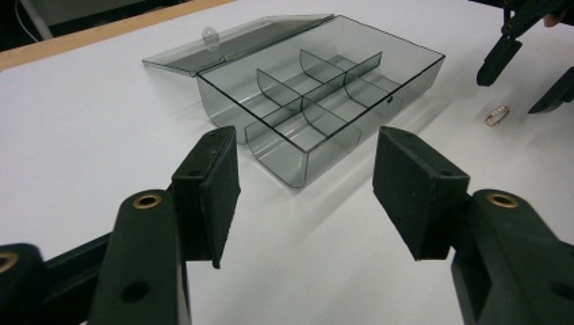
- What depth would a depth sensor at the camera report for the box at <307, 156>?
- 0.177m.
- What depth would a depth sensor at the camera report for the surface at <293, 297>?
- 0.162m.
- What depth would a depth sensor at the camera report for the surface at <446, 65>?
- 0.339m.
